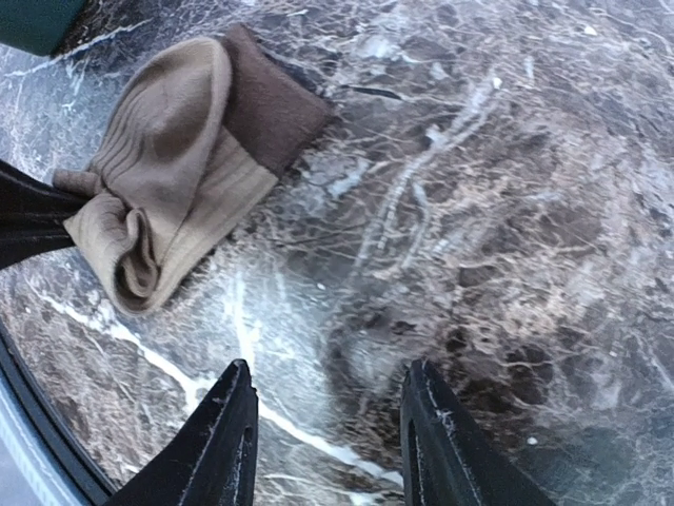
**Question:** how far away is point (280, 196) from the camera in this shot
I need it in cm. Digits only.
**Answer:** 12.1

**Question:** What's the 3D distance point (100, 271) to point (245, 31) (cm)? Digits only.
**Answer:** 11.3

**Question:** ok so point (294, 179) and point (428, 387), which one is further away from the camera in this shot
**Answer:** point (294, 179)

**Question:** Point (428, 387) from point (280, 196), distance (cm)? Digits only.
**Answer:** 8.0

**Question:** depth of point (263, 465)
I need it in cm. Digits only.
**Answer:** 11.9

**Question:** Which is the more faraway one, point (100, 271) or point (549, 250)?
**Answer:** point (100, 271)

